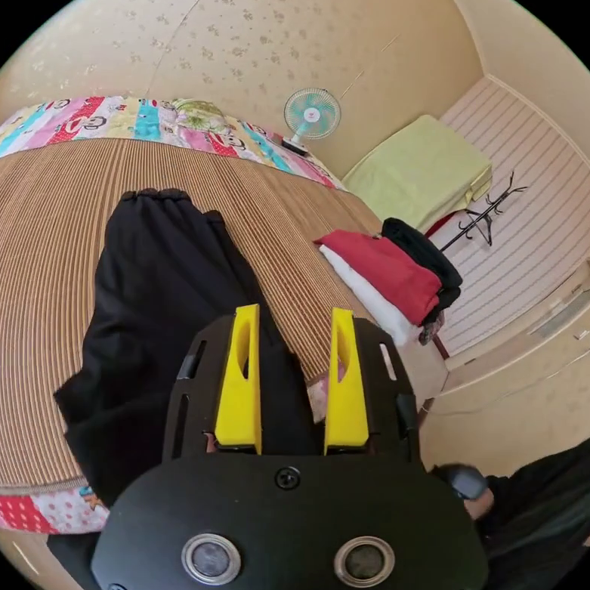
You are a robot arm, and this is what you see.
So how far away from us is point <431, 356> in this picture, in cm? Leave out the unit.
195.9

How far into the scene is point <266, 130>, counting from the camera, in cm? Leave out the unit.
126.3

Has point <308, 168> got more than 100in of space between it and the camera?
no

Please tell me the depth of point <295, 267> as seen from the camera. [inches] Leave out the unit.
19.2

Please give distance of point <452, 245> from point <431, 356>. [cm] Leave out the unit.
119.9

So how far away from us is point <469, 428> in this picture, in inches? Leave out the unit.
29.0

